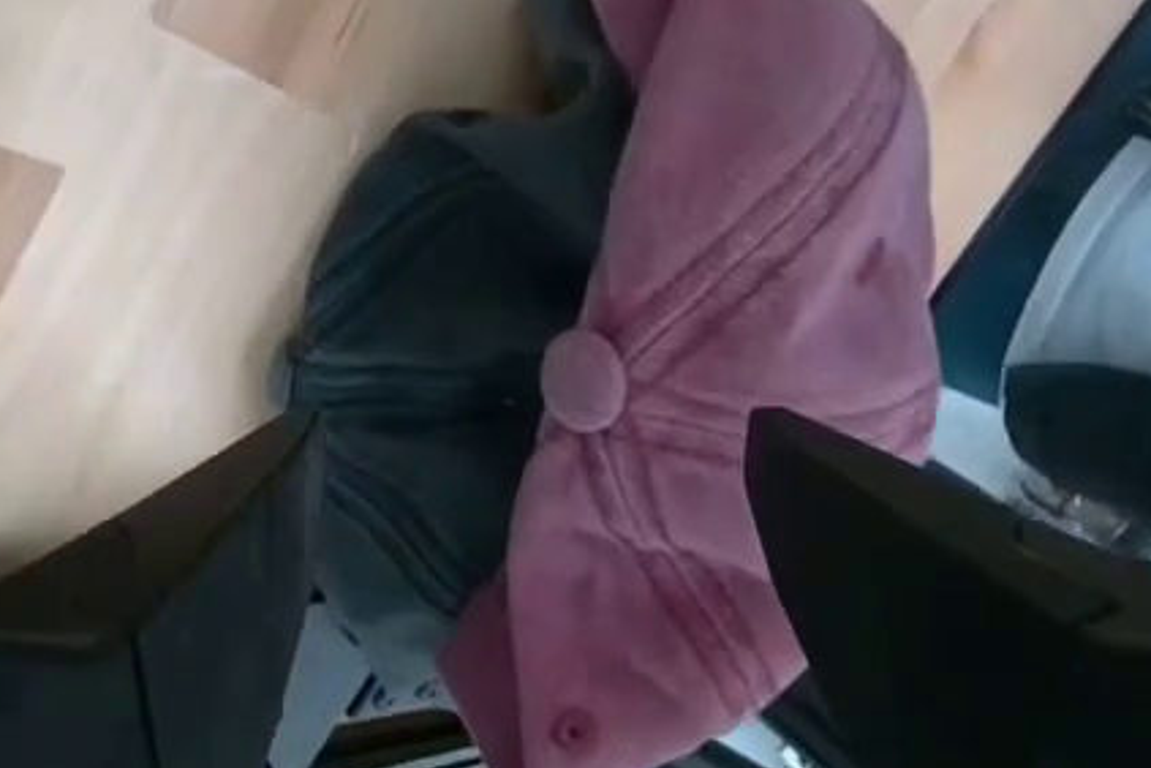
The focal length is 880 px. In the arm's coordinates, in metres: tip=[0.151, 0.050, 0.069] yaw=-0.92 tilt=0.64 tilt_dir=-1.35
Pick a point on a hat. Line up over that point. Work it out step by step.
Hat: pixel (616, 654)
Going straight down, the gripper lands at: (249, 174)
Gap right in the picture: about 0.026 m
Gap up in the picture: about -0.073 m
Picture right, in the arm's axes = (cos(yaw), sin(yaw)) = (cos(-0.92), sin(-0.92)) = (0.606, -0.796)
Picture up, in the arm's axes = (-sin(yaw), cos(yaw)) = (0.796, 0.606)
Move = gap right * picture right + gap up * picture up = 0.026 * (0.606, -0.796) + (-0.073) * (0.796, 0.606) = (-0.042, -0.065) m
Target = tip + move = (0.151, 0.050) + (-0.042, -0.065) = (0.109, -0.015) m
Length of the move = sqrt((-0.042)^2 + (-0.065)^2) = 0.077 m
Already lined up (within 0.02 m)? 0.077 >= 0.02, so no
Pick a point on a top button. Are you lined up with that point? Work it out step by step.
Top button: pixel (580, 360)
Going straight down, the gripper lands at: (249, 174)
Gap right in the picture: about 0.027 m
Gap up in the picture: about -0.011 m
Picture right, in the arm's axes = (cos(yaw), sin(yaw)) = (cos(-0.92), sin(-0.92)) = (0.606, -0.796)
Picture up, in the arm's axes = (-sin(yaw), cos(yaw)) = (0.796, 0.606)
Move = gap right * picture right + gap up * picture up = 0.027 * (0.606, -0.796) + (-0.011) * (0.796, 0.606) = (0.008, -0.028) m
Target = tip + move = (0.151, 0.050) + (0.008, -0.028) = (0.159, 0.022) m
Length of the move = sqrt(0.008^2 + (-0.028)^2) = 0.029 m
Lined up (within 0.02 m)? 0.029 >= 0.02, so no
